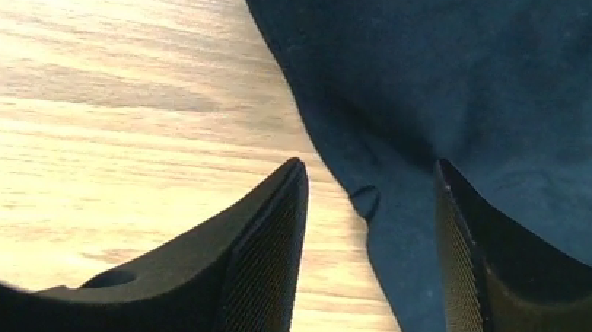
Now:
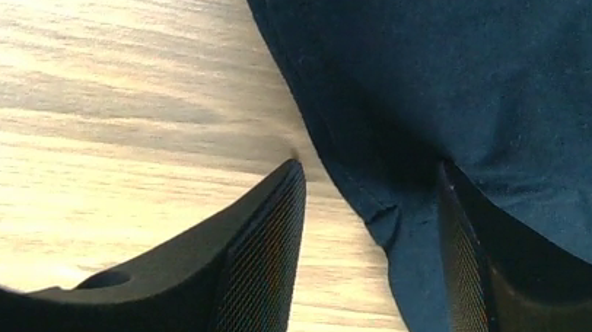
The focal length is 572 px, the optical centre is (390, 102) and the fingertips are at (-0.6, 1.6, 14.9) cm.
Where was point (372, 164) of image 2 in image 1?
[355, 147]
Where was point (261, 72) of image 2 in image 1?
[254, 62]
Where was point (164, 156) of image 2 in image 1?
[165, 143]
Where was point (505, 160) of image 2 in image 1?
[476, 143]
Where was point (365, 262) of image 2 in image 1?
[350, 246]
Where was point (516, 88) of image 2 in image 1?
[481, 74]
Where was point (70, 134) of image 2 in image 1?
[81, 123]
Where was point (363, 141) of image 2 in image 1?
[347, 125]
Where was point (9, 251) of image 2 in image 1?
[19, 239]
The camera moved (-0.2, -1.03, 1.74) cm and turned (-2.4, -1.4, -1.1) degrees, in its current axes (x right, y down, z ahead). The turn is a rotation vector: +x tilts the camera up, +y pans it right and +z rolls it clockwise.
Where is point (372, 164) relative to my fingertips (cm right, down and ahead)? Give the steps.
Same point in image 1: (355, 147)
Lens distortion: small
With the camera's turn undone = (355, 147) rotated by (2.4, 1.4, 1.1) degrees = (368, 122)
Parallax in y = 122 − 164 = -42 px
Pixels from centre = 122 − 102 = 20 px
Depth = (focal length × move down − pixels from centre × move ahead) / parallax = (572 × (-1.03) − 20 × 1.74) / (-42) = (-589.16 − 34.8) / (-42) = -623.96 / (-42) = 14.9 cm
Right of the camera = (x − centre x) × depth / focal length = (372 − 390) × 14.9 / 572 = -0.5 cm
Down from the camera = (y − centre y) × depth / focal length = (164 − 102) × 14.9 / 572 = 1.6 cm
Offset = (right, down, depth) − fingertips = (-0.5, 1.6, 14.9) − (-0.6, 1.6, 14.9) = (0.1, 0.0, 0.0) cm
Would the fingertips close on that exact spot? yes
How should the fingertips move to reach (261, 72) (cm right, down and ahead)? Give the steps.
Same point in image 1: (254, 62)
Lens distortion: small
With the camera's turn undone = (254, 62) rotated by (2.4, 1.4, 1.1) degrees = (269, 36)
Parallax in y = 36 − 72 = -36 px
Pixels from centre = 36 − 102 = -66 px
Depth = (focal length × move down − pixels from centre × move ahead) / parallax = (572 × (-1.03) − (-66) × 1.74) / (-36) = (-589.16 − (-114.84)) / (-36) = -474.32 / (-36) = 13.2 cm
Right of the camera = (x − centre x) × depth / focal length = (261 − 390) × 13.2 / 572 = -3.0 cm
Down from the camera = (y − centre y) × depth / focal length = (72 − 102) × 13.2 / 572 = -0.7 cm
Offset = (right, down, depth) − fingertips = (-3.0, -0.7, 13.2) − (-0.6, 1.6, 14.9) = (-2.4, -2.3, -1.7) cm
Would the fingertips close on that exact spot? no
